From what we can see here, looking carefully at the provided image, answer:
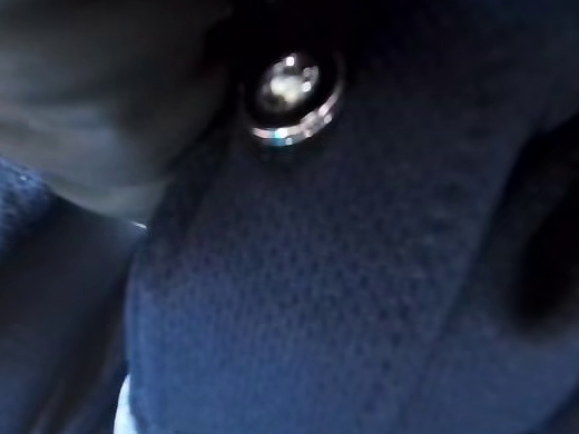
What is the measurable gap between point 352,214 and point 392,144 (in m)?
0.02

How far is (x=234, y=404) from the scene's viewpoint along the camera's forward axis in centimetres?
6.2

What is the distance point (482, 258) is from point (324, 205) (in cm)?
2.6

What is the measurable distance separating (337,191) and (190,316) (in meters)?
0.03

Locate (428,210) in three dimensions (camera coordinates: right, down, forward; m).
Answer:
(0.026, -0.001, 0.069)

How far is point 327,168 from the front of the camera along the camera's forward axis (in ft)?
0.21

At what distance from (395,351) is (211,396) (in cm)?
3.4

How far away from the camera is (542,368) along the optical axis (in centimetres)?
5.2

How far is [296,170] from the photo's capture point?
6.4 cm

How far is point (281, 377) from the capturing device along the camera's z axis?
0.190 feet

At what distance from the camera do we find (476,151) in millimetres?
71

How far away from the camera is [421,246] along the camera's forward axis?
68 millimetres

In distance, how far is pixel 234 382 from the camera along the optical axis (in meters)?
0.06

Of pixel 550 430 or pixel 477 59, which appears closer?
pixel 550 430

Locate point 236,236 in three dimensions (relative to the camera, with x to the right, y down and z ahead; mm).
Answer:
(-9, 3, 60)

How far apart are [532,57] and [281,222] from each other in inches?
2.23

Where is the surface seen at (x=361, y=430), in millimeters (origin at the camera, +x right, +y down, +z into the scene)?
(13, 38, 61)

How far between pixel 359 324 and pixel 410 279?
13mm

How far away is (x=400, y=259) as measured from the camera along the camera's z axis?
0.07 meters
